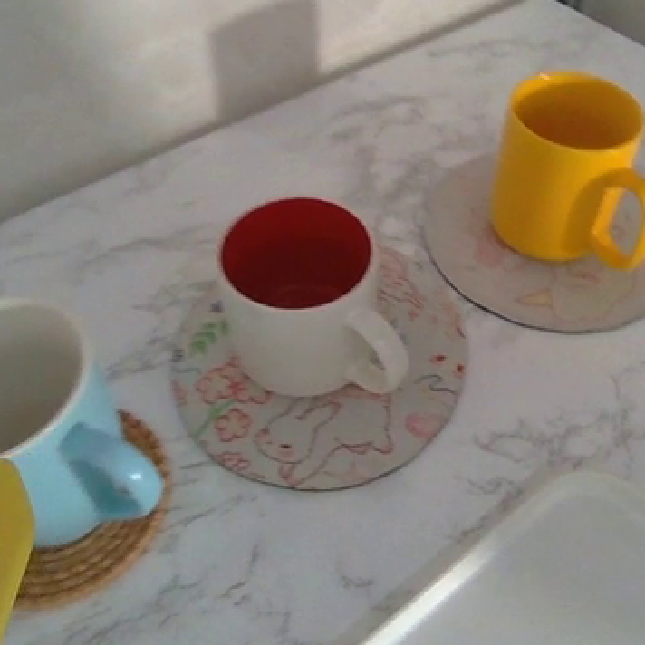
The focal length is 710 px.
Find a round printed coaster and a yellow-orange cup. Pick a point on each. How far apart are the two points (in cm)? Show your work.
Round printed coaster: pixel (551, 296), depth ≈ 45.4 cm
Yellow-orange cup: pixel (575, 127), depth ≈ 46.4 cm
Offset across the image ≈ 11.2 cm
Depth offset = 46.4 − 45.4 = 1.0 cm
Distance = √(offset across the image² + depth offset²) = √(11.2² + 1.0²) = 11.2 cm
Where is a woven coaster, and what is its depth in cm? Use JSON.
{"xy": [64, 573], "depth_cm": 33.1}
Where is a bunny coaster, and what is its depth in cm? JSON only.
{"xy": [341, 437], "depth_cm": 38.4}
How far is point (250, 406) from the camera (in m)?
0.396
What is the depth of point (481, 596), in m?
0.327
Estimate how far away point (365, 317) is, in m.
0.351
